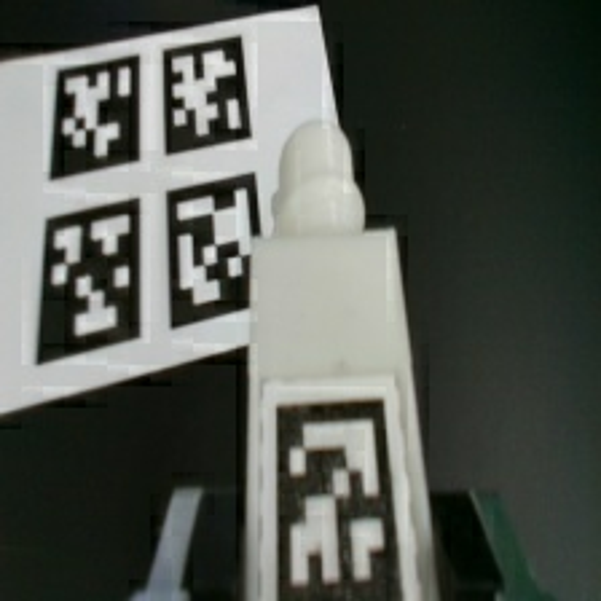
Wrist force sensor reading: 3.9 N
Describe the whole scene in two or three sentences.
A pale, block-like object with a rounded, bulging tip extends up from the bottom of the view, with a black-and-white marker on its face. Behind it, a white sheet printed with four similar markers lies at the upper left on a dark surface. Blurry parts show at the bottom edge on either side of the pale object.
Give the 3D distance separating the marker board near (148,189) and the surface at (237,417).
about 90 millimeters
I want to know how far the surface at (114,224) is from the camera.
about 219 millimeters
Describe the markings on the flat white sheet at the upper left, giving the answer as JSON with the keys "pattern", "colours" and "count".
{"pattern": "square blocky fiducial markers", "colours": ["black", "white"], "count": 4}
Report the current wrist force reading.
3.9 N
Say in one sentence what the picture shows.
The picture shows a pale object with a rounded tip and a black-and-white marker on it, in front of a white sheet of similar markers on a dark background.
